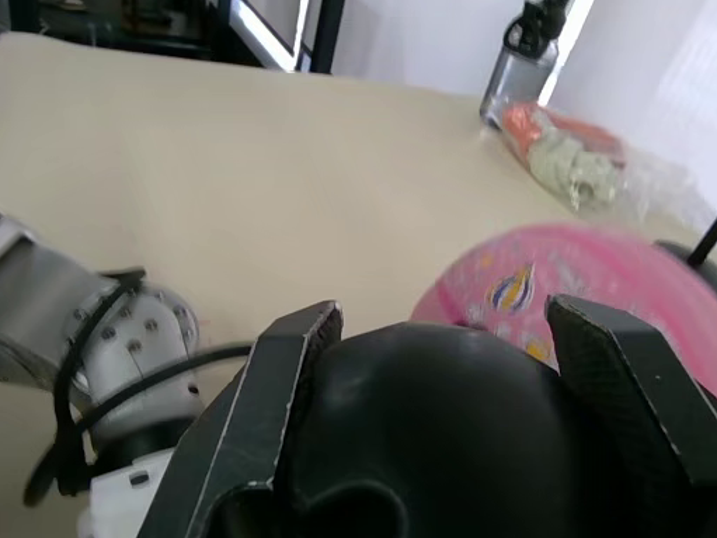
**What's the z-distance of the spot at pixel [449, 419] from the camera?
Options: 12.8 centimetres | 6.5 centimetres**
6.5 centimetres

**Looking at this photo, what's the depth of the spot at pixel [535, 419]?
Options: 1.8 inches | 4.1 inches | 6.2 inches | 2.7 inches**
2.7 inches

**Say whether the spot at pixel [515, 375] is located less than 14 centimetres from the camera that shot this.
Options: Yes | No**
Yes

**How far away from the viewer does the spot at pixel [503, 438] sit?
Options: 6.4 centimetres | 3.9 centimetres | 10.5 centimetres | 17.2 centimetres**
6.4 centimetres

